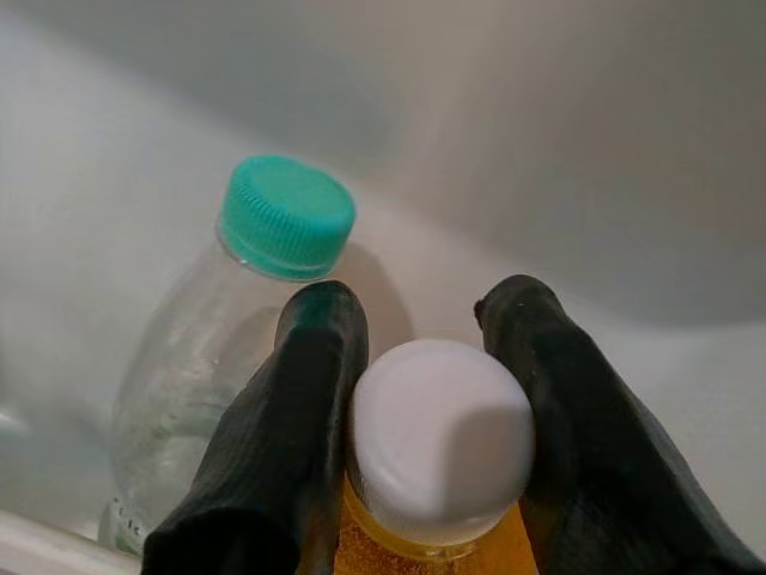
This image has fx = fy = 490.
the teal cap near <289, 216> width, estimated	1.1 inches
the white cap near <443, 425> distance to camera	2.7 inches
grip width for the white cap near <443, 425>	1.0 inches
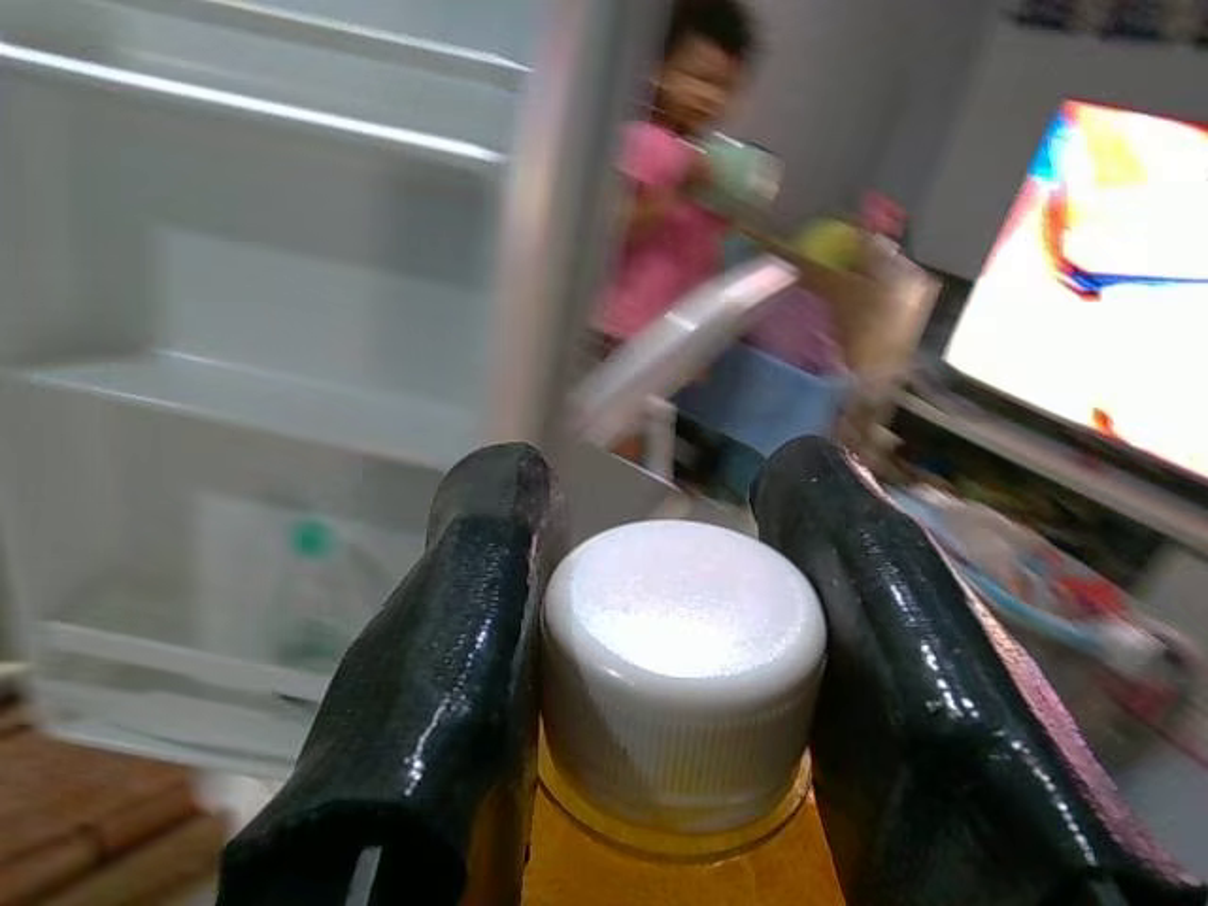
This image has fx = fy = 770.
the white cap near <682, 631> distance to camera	2.8 inches
